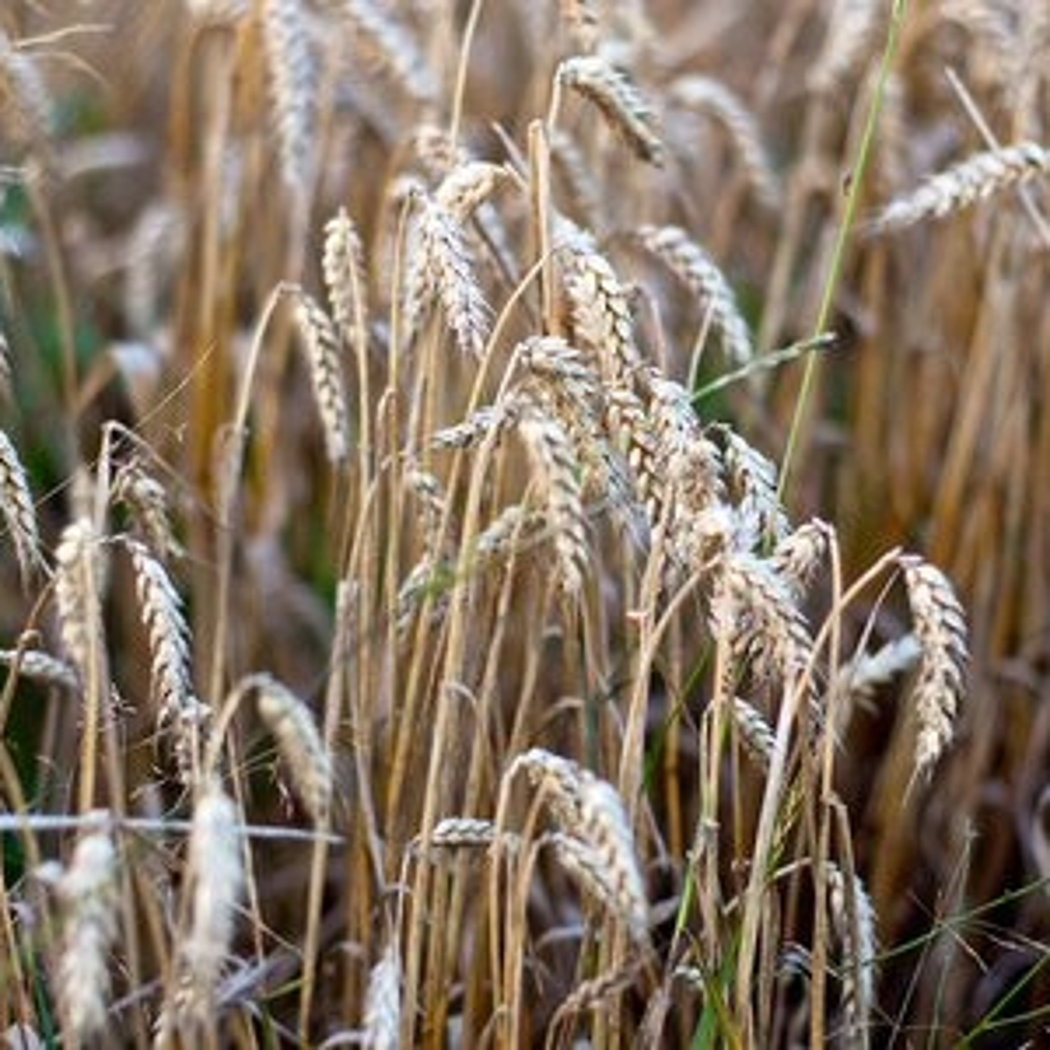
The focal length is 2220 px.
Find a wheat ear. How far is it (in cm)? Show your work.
Pixel: (936, 659)
Endpoints: (929, 771), (932, 565)
Size in the image = √((932 − 929)² + (771 − 565)²) = 206 px
Physical size ≈ 7.8 cm
Depth = focal length × physical size ÷ size in the image = 2220 × 7.8 ÷ 206 = 84.1 cm
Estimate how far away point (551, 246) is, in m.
0.96
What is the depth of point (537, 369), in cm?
87.1
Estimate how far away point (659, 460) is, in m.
0.88
